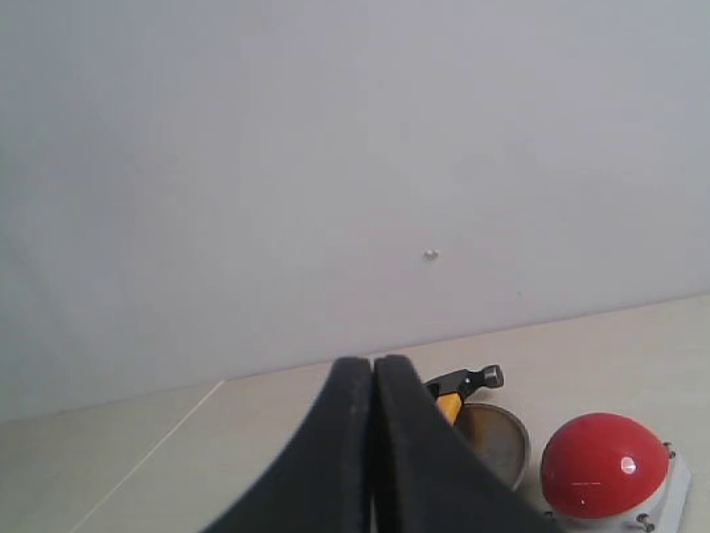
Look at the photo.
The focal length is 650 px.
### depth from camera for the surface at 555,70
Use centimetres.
roughly 63.8cm

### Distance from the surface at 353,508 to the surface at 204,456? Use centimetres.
roughly 92.1cm

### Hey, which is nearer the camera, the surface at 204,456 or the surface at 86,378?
the surface at 204,456

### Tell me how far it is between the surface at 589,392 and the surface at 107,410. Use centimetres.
roughly 101.9cm

